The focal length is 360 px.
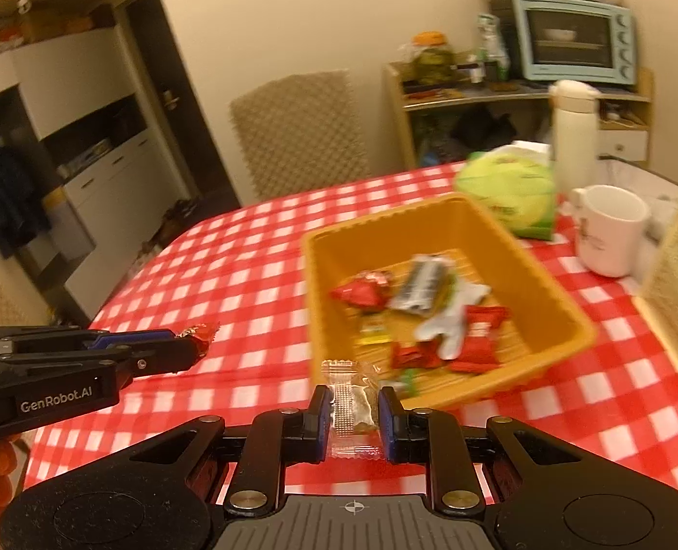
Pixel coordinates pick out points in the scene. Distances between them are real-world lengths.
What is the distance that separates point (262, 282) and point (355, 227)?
0.527 feet

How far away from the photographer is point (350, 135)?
1187mm

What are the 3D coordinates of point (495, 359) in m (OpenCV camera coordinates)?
(0.132, 0.070, 0.281)

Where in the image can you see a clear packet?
[350, 409]

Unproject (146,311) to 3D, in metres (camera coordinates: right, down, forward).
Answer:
(-0.323, 0.054, 0.544)

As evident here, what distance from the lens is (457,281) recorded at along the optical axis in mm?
356

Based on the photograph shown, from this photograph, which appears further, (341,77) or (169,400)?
(341,77)

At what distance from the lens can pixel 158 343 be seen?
0.545ft

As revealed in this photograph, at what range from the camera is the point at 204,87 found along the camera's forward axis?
1.27m

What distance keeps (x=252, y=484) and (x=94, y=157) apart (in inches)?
122.43

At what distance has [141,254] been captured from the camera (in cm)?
249.3

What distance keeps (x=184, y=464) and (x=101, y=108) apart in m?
3.08

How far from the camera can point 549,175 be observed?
380 millimetres

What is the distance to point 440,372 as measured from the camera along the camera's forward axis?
31.0 cm

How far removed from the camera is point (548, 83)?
36.16 inches

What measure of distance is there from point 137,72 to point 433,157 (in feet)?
9.20

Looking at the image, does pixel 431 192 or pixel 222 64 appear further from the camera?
pixel 222 64

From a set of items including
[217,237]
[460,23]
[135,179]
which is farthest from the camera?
[135,179]
